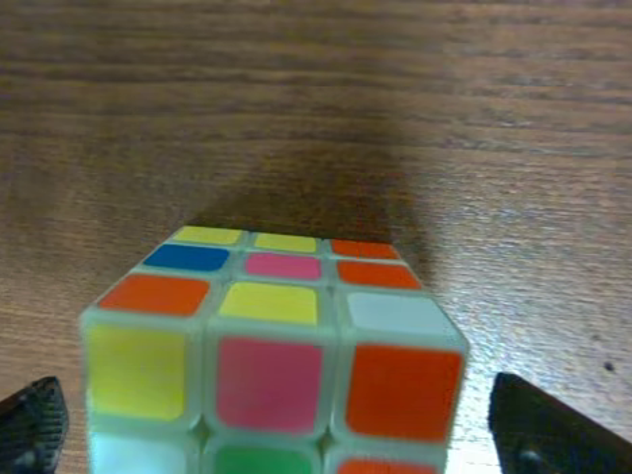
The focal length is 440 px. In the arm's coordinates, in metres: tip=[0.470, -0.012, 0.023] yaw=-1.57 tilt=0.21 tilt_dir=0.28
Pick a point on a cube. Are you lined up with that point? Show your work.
Cube: pixel (253, 461)
Going straight down, the gripper lands at: (272, 340)
Error right in the image ≈ 0.000 m
Error up in the image ≈ 0.007 m (measured parallel to the ground, though from here the point appears below the landing spot)
Image right, in the arm's axes = (cos(yaw), sin(yaw)) = (cos(-1.57), sin(-1.57)) = (0.001, -1.000)
Image up, in the arm's axes = (-sin(yaw), cos(yaw)) = (1.000, 0.001)
Move = error right × image right + error up × image up = 0.000 × (0.001, -1.000) + 0.007 × (1.000, 0.001) = (0.007, 0.000) m
Goal = tip + move = (0.470, -0.012) + (0.007, 0.000) = (0.477, -0.012) m
Length of the move = √(0.007² + 0.000²) = 0.007 m
Lined up (within 0.02 m)? 0.007 < 0.02, so yes
